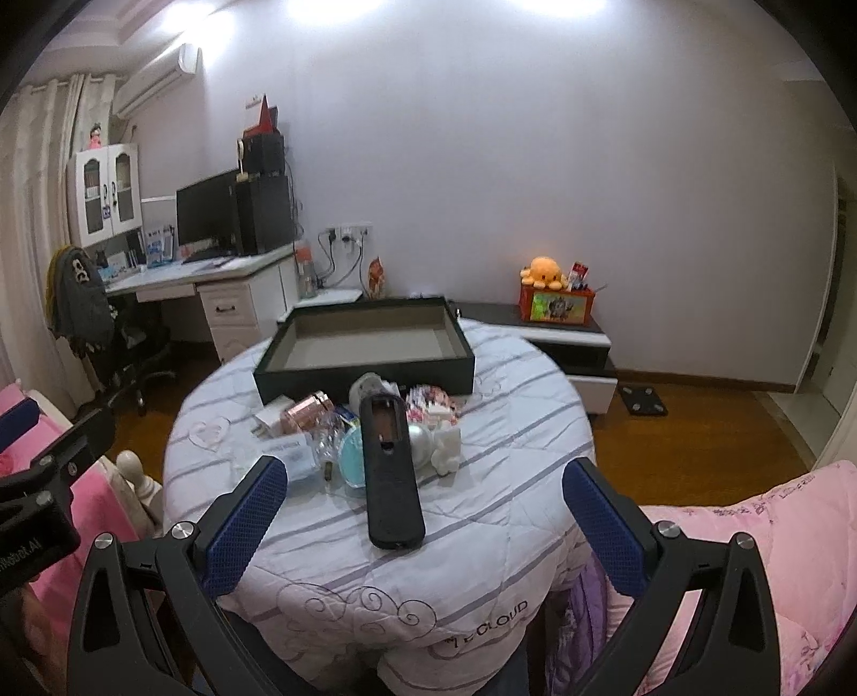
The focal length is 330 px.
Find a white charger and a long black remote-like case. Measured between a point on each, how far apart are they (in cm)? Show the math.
White charger: pixel (272, 418), depth ≈ 35.5 cm
Long black remote-like case: pixel (389, 472), depth ≈ 26.8 cm
Gap in the image plane ≈ 15.0 cm
Depth gap = 35.5 − 26.8 = 8.7 cm
Total distance = √(gap in the image plane² + depth gap²) = √(15.0² + 8.7²) = 17.3 cm
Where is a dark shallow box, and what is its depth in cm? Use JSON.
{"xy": [369, 342], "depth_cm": 55.8}
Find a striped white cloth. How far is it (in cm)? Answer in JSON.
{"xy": [509, 508], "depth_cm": 26.9}
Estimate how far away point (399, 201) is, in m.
1.43
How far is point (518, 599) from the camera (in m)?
0.21
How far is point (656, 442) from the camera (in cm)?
124.2
